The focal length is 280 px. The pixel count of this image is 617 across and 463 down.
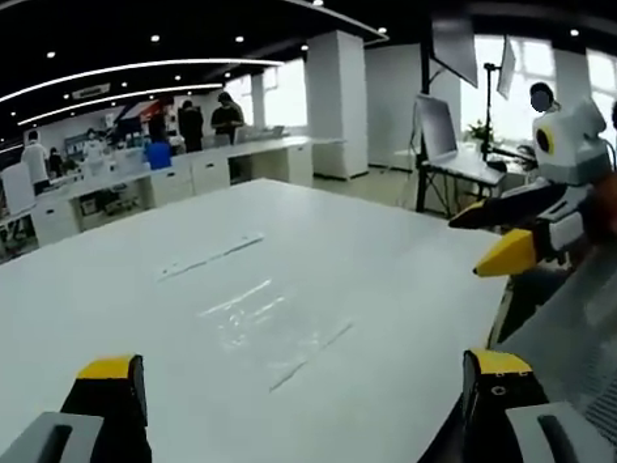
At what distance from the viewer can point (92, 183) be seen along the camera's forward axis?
1772mm

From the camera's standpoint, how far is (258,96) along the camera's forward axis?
222.44 inches

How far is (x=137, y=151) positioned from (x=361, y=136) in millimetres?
3689

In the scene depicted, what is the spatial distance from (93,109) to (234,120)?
3508mm

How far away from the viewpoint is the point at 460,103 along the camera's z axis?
3.486m

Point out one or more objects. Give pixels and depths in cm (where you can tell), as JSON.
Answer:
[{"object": "clear plastic bag", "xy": [267, 330]}, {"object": "big white table", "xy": [71, 293], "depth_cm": 47.5}]

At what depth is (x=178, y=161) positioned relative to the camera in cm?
256.7

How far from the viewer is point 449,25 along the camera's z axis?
0.654 metres

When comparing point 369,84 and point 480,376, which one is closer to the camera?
point 480,376

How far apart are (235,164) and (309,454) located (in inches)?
150.14

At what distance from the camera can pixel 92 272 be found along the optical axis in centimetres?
57.2

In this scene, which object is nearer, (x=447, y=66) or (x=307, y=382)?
(x=307, y=382)

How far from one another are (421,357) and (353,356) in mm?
98

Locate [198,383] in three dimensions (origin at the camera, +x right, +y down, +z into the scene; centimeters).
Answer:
(-14.6, 20.5, 30.9)

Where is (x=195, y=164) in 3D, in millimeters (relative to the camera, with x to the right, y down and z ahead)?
(-1064, -634, 2405)

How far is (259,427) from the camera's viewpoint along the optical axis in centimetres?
25.6

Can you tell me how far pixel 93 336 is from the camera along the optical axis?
0.364 m

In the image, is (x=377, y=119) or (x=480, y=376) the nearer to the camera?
(x=480, y=376)
